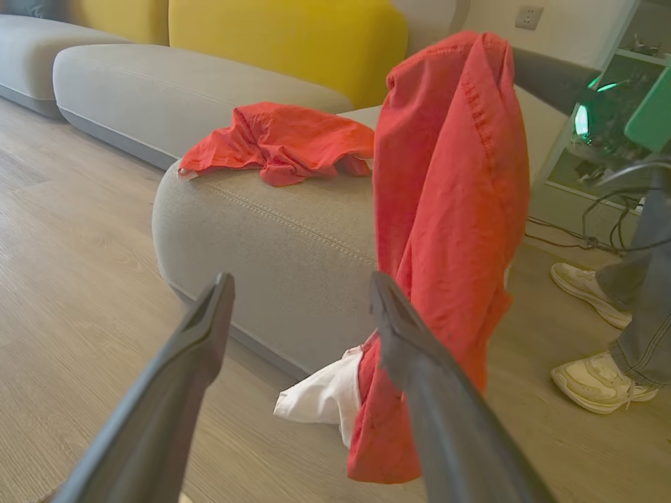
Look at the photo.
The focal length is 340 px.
Distance from camera: which is greater, the spot at pixel x=312, y=296 or the spot at pixel x=24, y=160?
spot at pixel x=24, y=160
From the camera's point of view, is the seat seen at x=272, y=238 or the spot at pixel x=499, y=341 farther away?
spot at pixel x=499, y=341
Estimate how far from the lens the spot at pixel x=396, y=50 is. (in centimetres) Digits only.
147.7
